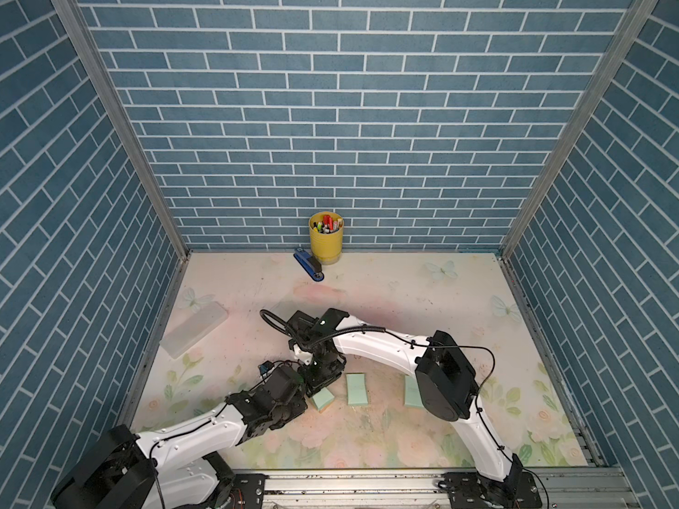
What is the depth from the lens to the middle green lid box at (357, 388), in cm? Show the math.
Actual span ≈ 8.6 cm
Edges: (357, 372), (357, 405)
Span in the image = 405 - 372 = 33 px
Focal length ≈ 340 px
Depth = focal length * actual span / span in the image = 340 * 8.6 / 33 = 88.6 cm
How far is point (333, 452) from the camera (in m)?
0.811
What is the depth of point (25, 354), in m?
0.622
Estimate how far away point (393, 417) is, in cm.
86.5
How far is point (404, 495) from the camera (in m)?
0.762
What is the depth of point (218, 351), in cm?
98.3
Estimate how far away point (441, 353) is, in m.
0.588
